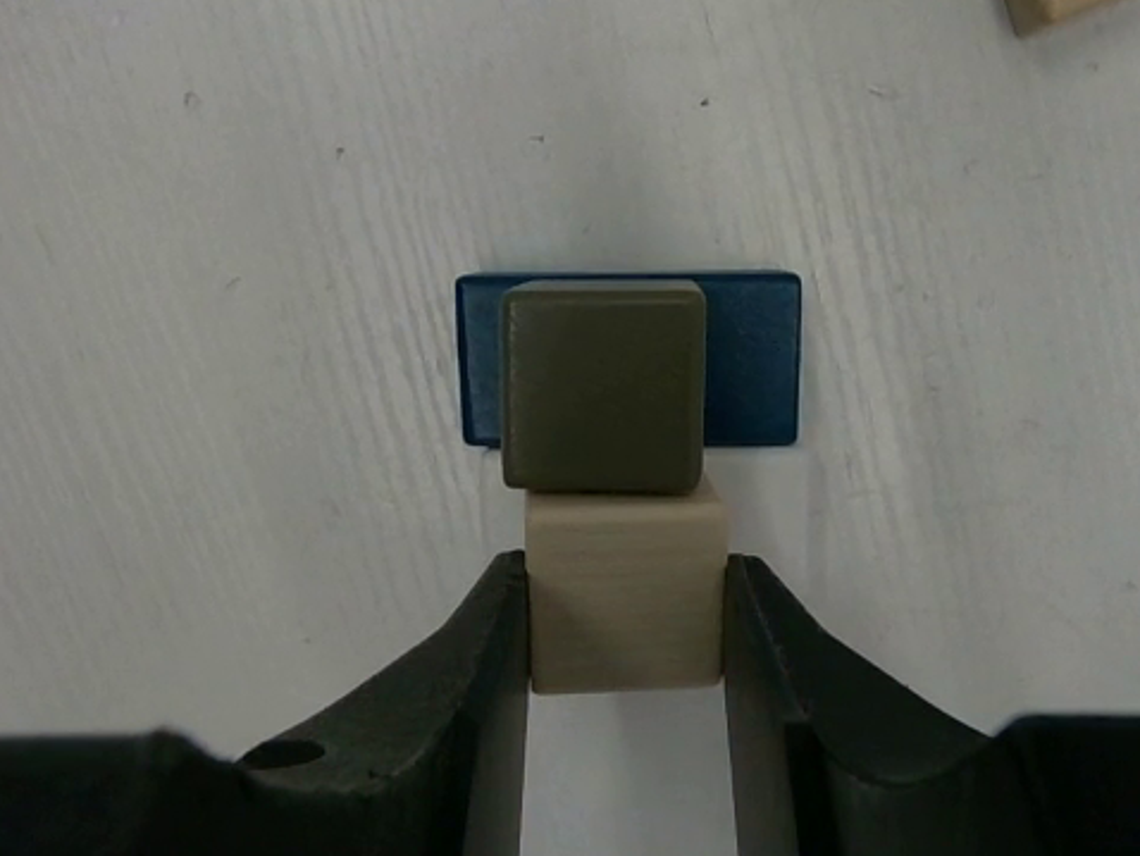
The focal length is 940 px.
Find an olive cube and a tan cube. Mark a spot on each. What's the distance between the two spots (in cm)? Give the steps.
Olive cube: at (606, 385), depth ~ 13.1 cm
Tan cube: at (623, 628), depth ~ 13.9 cm
Difference in the image plane ~ 3.5 cm
Depth difference = 13.9 - 13.1 = 0.8 cm
Total distance = sqrt(difference in the image plane**2 + depth difference**2) = sqrt(3.5**2 + 0.8**2) = 3.6 cm
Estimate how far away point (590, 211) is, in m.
0.17
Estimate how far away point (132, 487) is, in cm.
18.0
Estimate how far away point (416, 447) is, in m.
0.18
